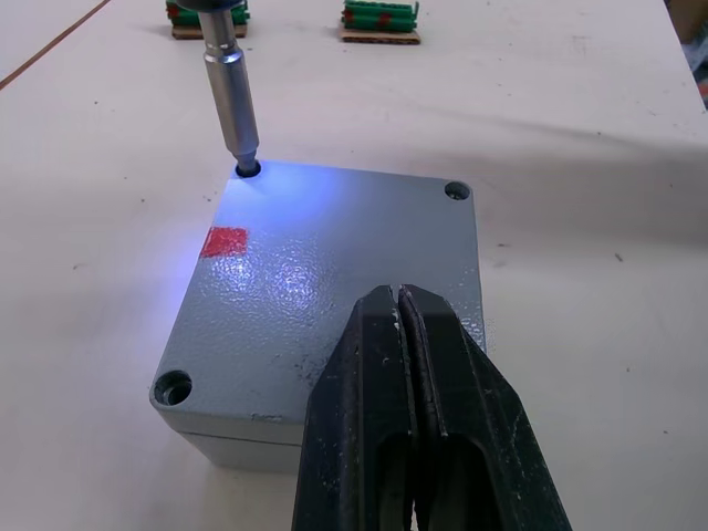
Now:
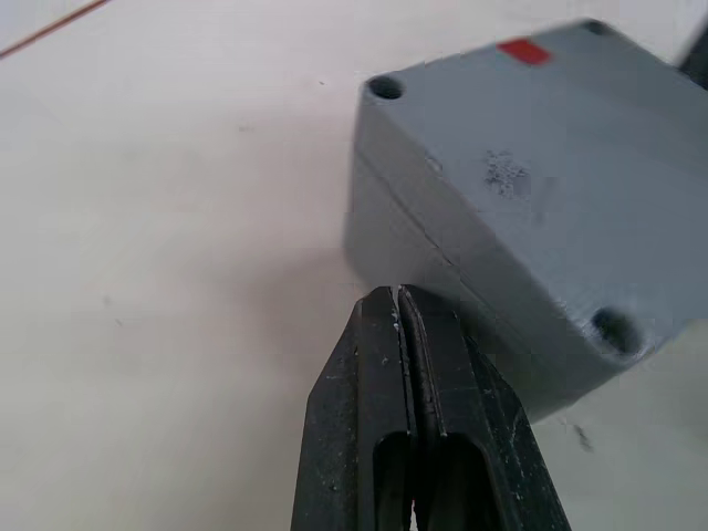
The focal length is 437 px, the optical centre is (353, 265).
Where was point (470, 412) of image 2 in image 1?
on the gripper
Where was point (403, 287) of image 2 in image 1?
on the gripper
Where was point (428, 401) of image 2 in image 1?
on the gripper
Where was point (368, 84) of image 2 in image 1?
moved
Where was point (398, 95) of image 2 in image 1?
moved
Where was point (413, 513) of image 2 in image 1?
on the gripper
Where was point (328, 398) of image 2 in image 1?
on the gripper
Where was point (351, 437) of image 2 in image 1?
on the gripper
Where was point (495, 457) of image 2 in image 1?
on the gripper
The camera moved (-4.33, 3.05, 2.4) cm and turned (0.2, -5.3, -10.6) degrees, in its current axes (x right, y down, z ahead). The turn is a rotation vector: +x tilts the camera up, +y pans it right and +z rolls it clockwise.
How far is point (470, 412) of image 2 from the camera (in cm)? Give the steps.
Match in image 1: it moves with the camera, so can't triangulate
Depth ≈ 6.0 cm
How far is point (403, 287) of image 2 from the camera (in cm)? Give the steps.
Match in image 1: it moves with the camera, so can't triangulate
Depth ≈ 9.2 cm
